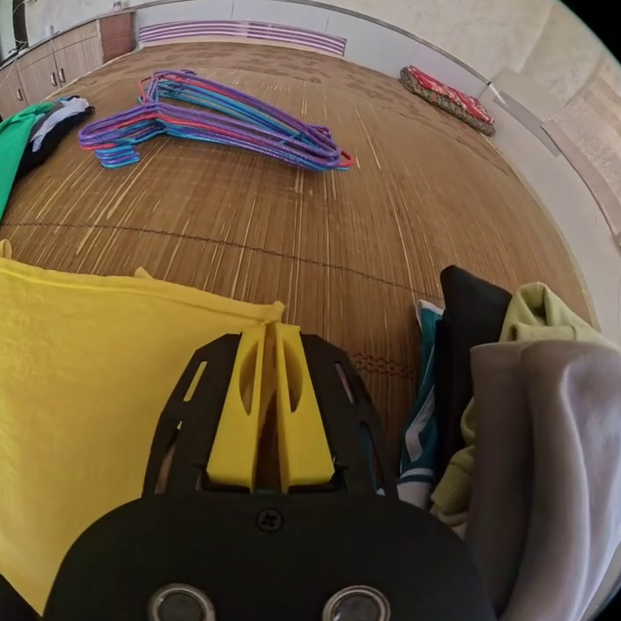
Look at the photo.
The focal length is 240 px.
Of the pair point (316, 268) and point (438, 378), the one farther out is point (316, 268).
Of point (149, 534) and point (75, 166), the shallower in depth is point (149, 534).
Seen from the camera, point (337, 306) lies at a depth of 8.5 inches.
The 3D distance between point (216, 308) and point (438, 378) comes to 7.1 inches.
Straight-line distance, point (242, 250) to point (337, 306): 3.9 inches.
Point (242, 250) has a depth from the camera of 8.3 inches.
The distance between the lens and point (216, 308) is 6.7 inches.
